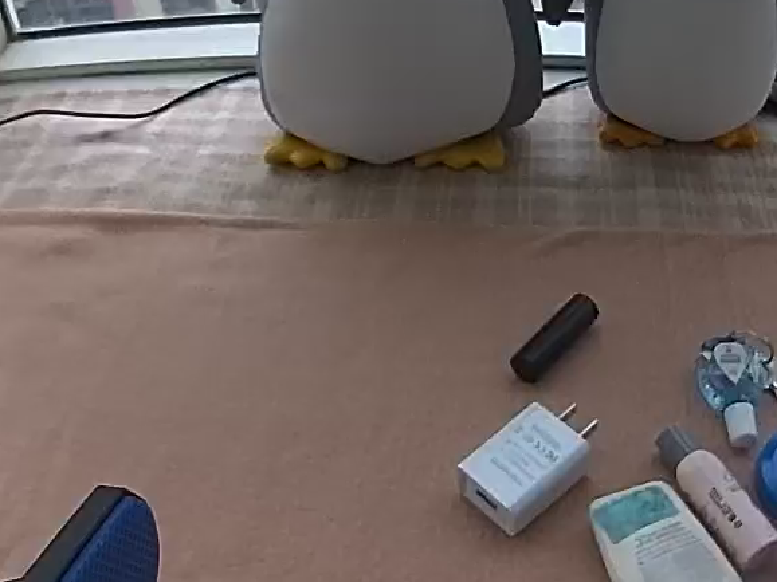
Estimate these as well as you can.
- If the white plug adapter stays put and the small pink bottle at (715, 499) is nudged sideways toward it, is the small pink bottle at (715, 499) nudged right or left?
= left
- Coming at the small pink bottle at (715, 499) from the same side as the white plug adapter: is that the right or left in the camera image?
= left
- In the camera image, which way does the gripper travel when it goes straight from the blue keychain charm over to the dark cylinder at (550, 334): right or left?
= left
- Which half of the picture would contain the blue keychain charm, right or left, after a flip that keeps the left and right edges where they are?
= right
